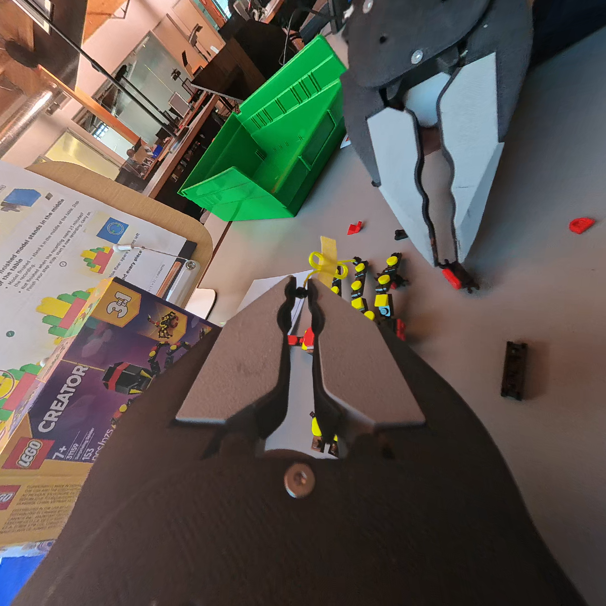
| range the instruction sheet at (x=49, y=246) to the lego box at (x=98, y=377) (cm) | 19.7 |
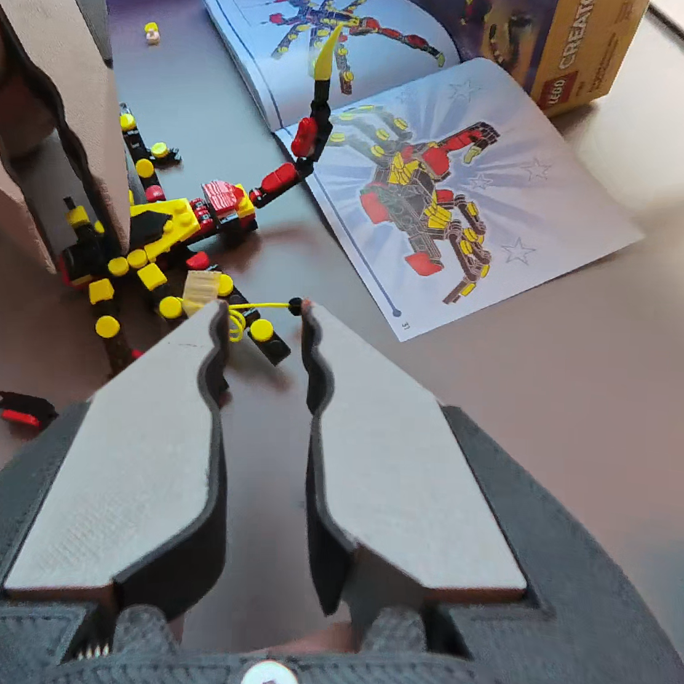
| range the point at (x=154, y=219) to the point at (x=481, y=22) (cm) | 17.5 |
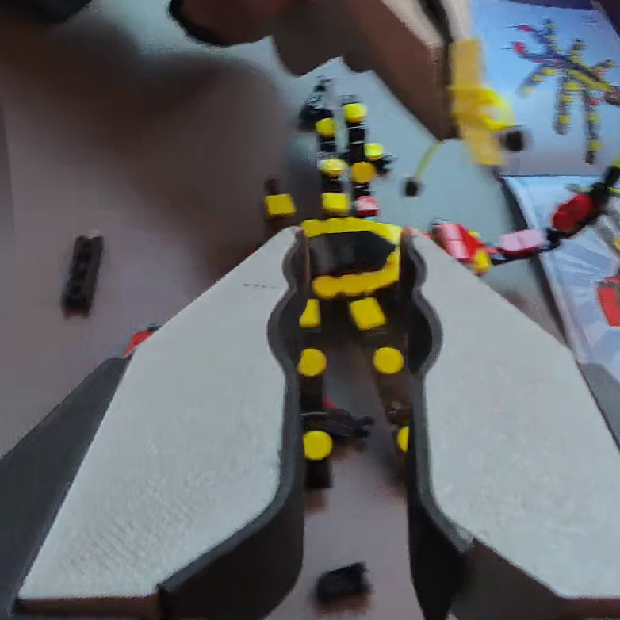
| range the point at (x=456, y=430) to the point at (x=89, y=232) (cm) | 18.4 |
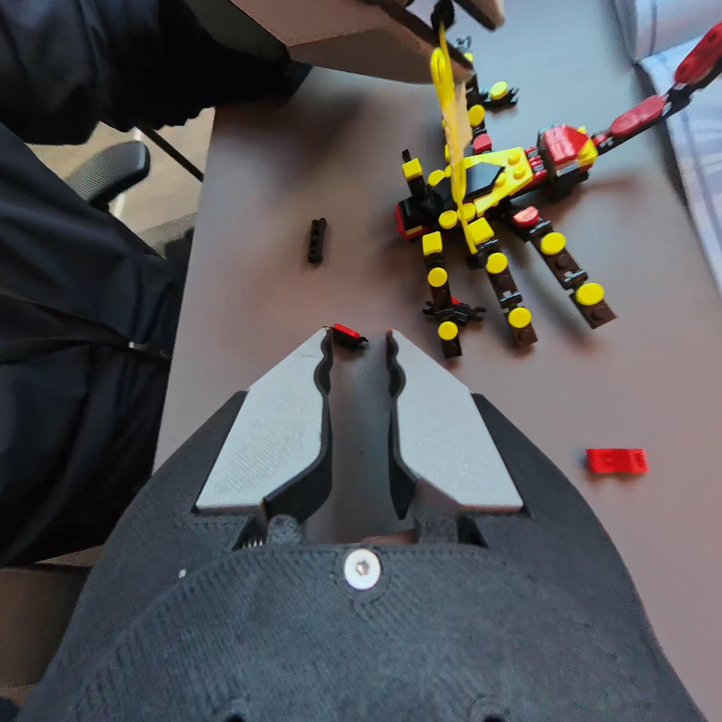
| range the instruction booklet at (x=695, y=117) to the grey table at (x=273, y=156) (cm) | 23.1 |
